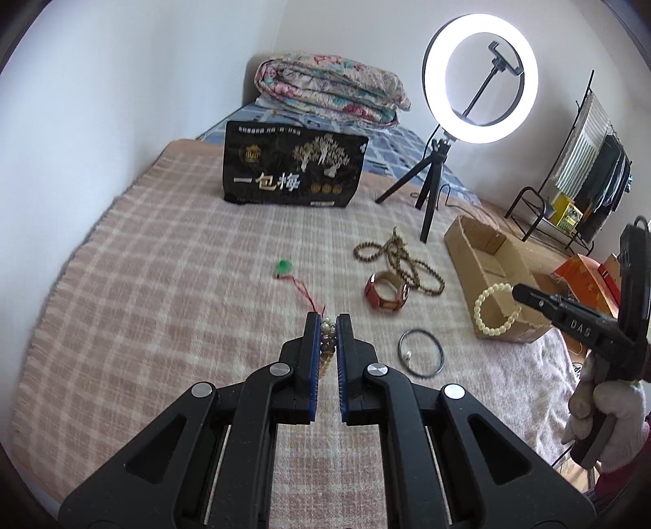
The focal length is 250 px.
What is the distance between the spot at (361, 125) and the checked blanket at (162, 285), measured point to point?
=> 115.3cm
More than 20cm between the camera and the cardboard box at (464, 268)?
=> yes
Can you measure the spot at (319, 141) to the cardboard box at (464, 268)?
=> 32.8cm
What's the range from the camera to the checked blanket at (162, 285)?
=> 25.7cm
